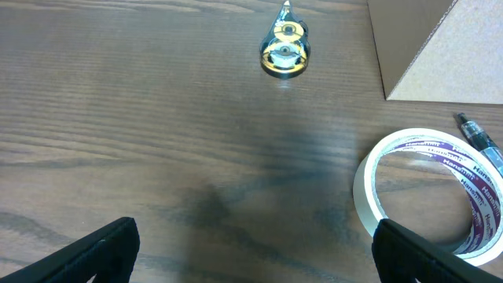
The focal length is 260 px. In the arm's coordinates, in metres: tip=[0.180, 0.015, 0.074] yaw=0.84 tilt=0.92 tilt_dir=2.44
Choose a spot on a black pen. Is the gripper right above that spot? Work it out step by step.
Black pen: pixel (481, 141)
Where the gripper would land: (256, 249)
Offset right in the image ≈ 0.172 m
Offset up in the image ≈ 0.076 m
Image right, in the arm's axes = (cos(yaw), sin(yaw)) = (cos(0.84), sin(0.84)) = (0.667, 0.745)
Image up, in the arm's axes = (-sin(yaw), cos(yaw)) = (-0.745, 0.667)
Move = offset right × image right + offset up × image up = 0.172 × (0.667, 0.745) + 0.076 × (-0.745, 0.667) = (0.058, 0.179) m
Goal = tip + move = (0.180, 0.015) + (0.058, 0.179) = (0.238, 0.194) m
Length of the move = √(0.058² + 0.179²) = 0.188 m
Lined up (within 0.02 m)? 0.188 ≥ 0.02, so no
